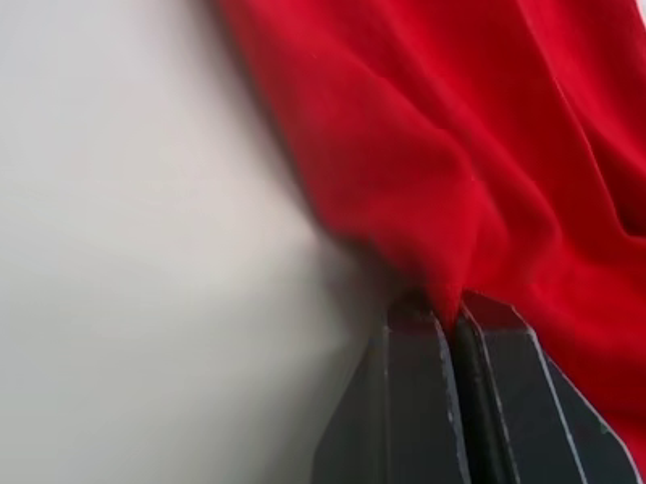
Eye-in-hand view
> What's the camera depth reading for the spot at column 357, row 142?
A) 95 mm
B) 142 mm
A) 95 mm
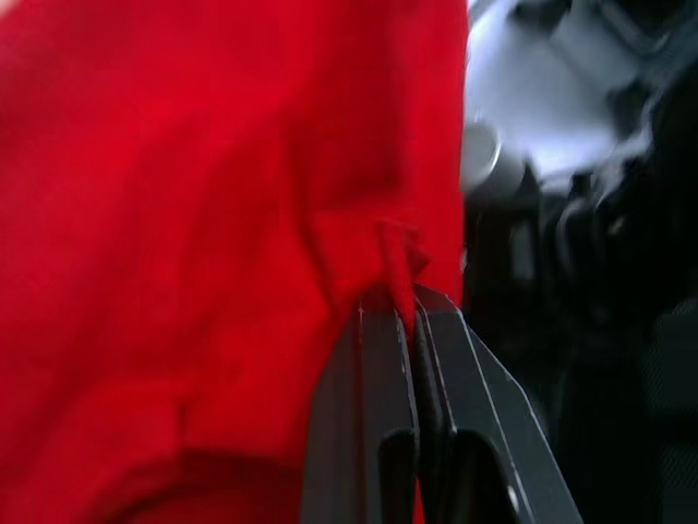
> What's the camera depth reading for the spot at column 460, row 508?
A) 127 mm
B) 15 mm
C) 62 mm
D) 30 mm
C) 62 mm
